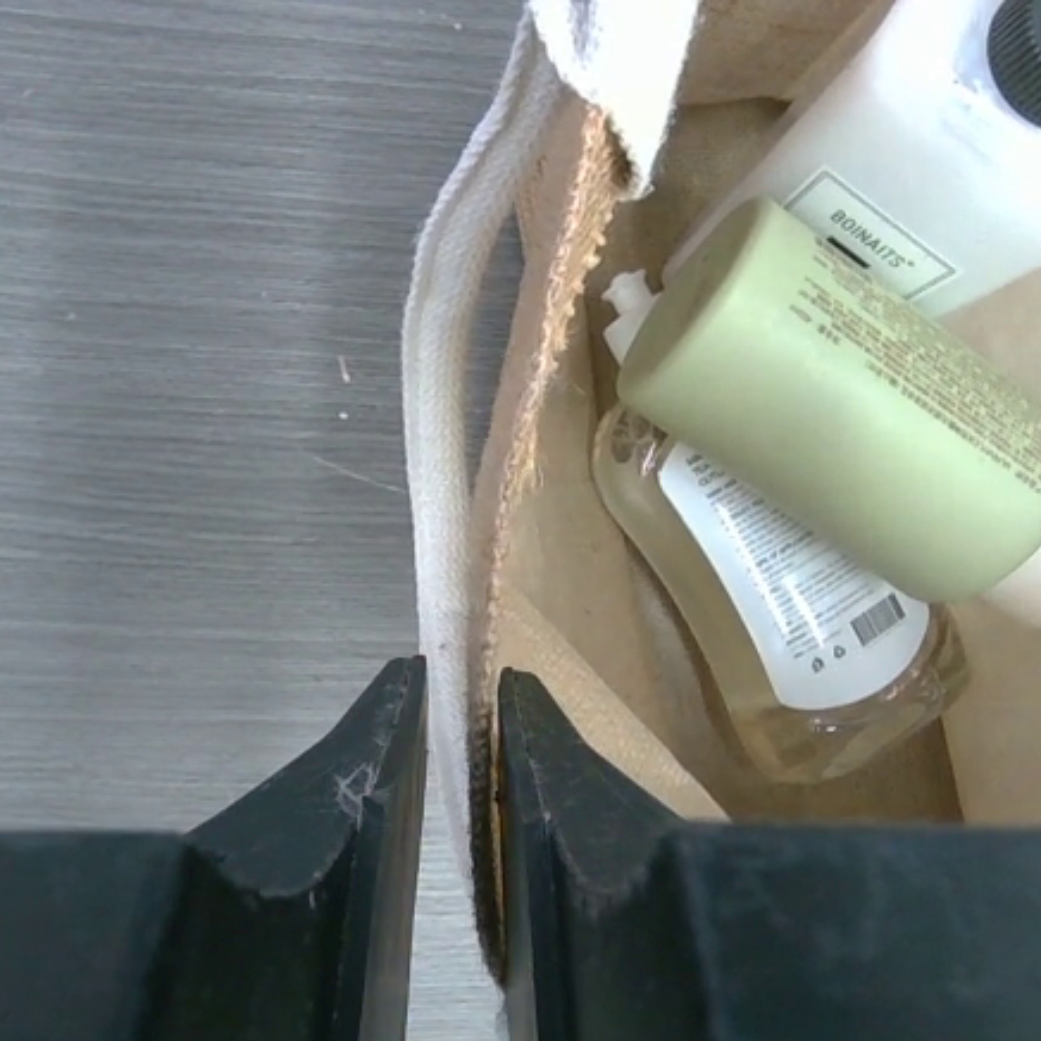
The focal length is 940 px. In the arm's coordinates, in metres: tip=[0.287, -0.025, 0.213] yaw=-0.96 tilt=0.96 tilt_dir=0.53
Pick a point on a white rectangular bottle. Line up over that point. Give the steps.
White rectangular bottle: at (992, 132)
Going straight down, the gripper lands at: (401, 662)
Offset right in the image: about 0.125 m
Offset up in the image: about 0.123 m
Image right, in the arm's axes = (cos(yaw), sin(yaw)) = (cos(-0.96), sin(-0.96)) = (0.574, -0.819)
Image up, in the arm's axes = (-sin(yaw), cos(yaw)) = (0.819, 0.574)
Move = offset right * image right + offset up * image up = 0.125 * (0.574, -0.819) + 0.123 * (0.819, 0.574) = (0.172, -0.032) m
New position = tip + move = (0.287, -0.025) + (0.172, -0.032) = (0.459, -0.057) m
Distance to move = sqrt(0.172^2 + (-0.032)^2) = 0.175 m
Lined up already (within 0.02 m)? 0.175 >= 0.02, so no
